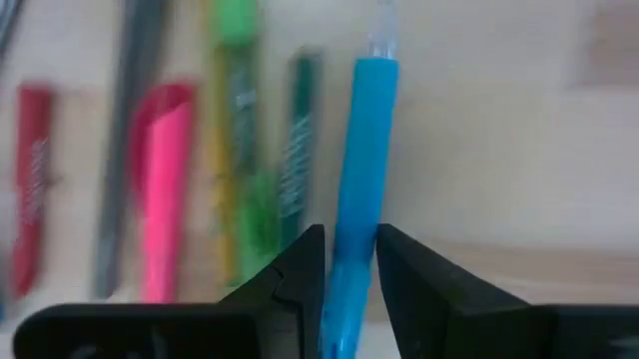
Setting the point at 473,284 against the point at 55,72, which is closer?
the point at 473,284

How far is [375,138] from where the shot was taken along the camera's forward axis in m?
0.097

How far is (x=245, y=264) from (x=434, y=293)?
7.3cm

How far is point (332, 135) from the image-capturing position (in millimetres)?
108

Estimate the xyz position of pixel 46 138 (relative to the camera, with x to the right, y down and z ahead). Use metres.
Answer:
(-0.097, -0.016, 0.115)

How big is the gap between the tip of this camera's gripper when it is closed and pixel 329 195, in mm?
16

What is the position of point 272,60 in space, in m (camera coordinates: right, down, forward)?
(-0.015, -0.038, 0.102)

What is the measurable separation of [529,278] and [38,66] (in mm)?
186

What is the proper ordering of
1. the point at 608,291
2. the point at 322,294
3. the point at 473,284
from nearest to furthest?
the point at 473,284
the point at 322,294
the point at 608,291

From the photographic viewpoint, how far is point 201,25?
0.100 m

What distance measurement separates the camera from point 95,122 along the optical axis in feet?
0.369

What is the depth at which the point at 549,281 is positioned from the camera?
117mm

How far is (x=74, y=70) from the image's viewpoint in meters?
0.108

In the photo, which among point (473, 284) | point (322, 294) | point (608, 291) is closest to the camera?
point (473, 284)

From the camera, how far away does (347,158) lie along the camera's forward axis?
0.100 meters

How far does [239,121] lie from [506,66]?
8.4 cm

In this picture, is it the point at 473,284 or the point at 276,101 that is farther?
the point at 276,101

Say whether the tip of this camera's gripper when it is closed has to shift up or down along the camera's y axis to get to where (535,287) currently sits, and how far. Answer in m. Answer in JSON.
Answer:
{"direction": "down", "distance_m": 0.020}

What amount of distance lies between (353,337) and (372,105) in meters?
0.075

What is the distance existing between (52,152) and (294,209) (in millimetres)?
91

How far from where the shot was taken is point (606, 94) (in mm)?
98

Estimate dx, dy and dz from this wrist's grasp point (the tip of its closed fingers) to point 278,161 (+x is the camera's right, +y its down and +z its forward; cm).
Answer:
(-2.5, -2.5, 0.1)

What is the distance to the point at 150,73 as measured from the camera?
0.105m

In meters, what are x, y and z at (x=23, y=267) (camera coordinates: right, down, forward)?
(-0.119, 0.034, 0.129)

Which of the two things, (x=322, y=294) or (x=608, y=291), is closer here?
(x=322, y=294)

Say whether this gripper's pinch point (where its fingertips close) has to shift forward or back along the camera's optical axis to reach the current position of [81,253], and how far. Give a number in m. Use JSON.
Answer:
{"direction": "forward", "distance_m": 0.019}

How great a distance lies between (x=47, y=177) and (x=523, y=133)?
0.168 metres
